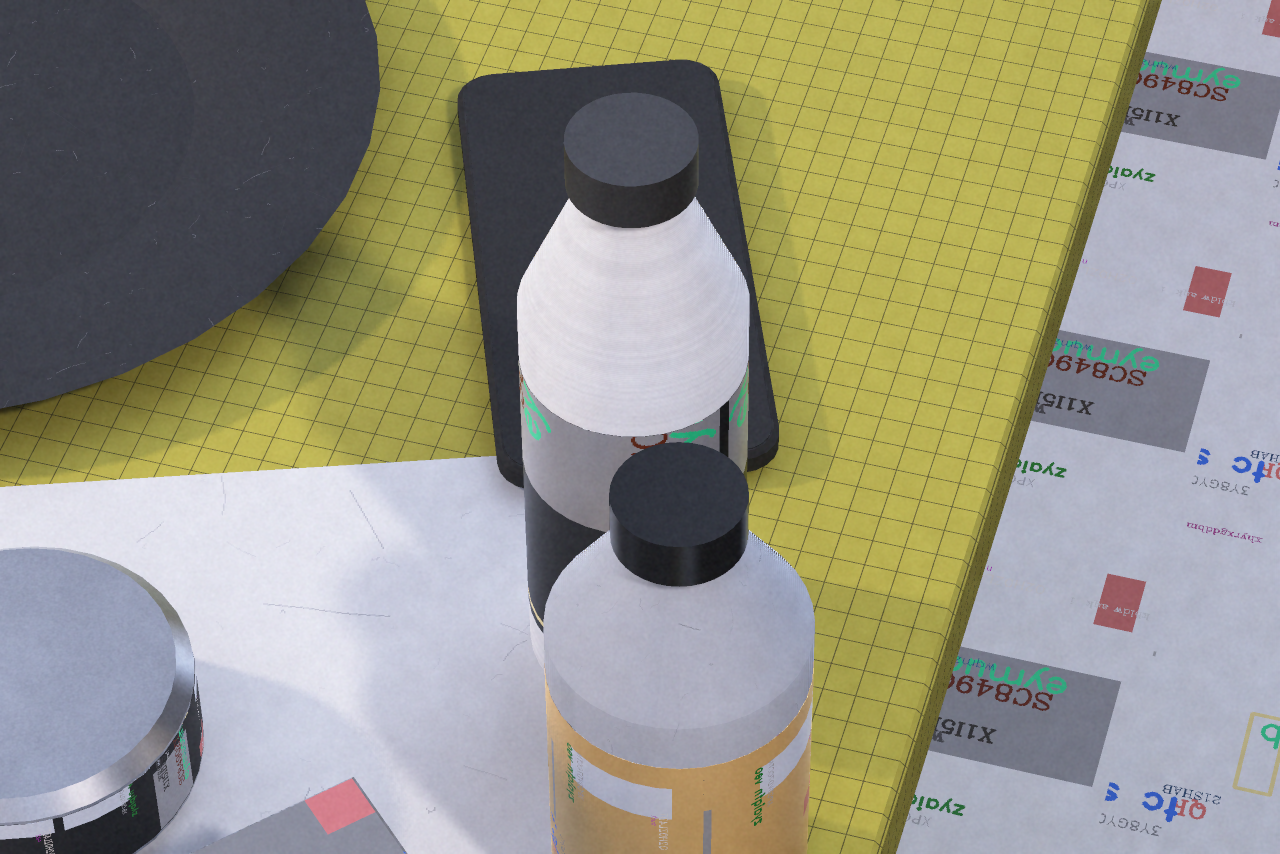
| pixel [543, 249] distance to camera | 97 cm |
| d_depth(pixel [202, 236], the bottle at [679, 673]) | 23 cm |
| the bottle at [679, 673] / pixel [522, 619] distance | 16 cm |
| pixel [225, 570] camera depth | 108 cm |
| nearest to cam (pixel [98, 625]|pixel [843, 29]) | Pixel [98, 625] |
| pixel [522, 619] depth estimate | 107 cm |
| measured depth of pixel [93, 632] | 102 cm |
